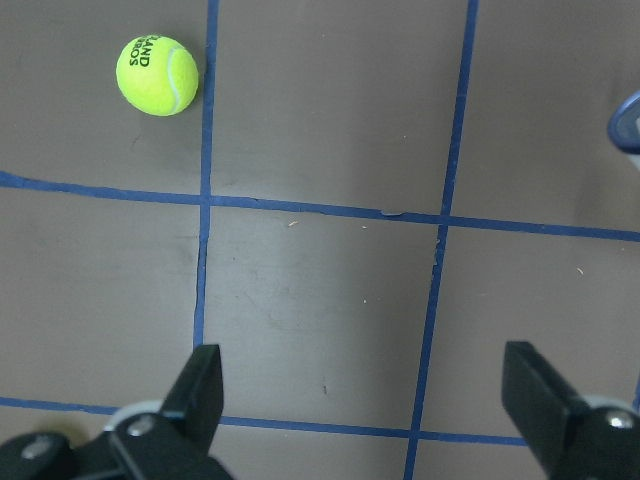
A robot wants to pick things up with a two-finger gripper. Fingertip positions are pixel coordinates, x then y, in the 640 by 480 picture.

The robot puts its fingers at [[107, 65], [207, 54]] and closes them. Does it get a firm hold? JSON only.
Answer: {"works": true}

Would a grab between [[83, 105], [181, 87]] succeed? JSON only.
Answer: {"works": false, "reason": "finger_hits_object"}

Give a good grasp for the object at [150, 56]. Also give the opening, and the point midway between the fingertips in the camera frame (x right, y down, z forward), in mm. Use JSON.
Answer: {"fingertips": [[144, 124], [178, 28]], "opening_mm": 87, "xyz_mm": [-146, -140, 406]}

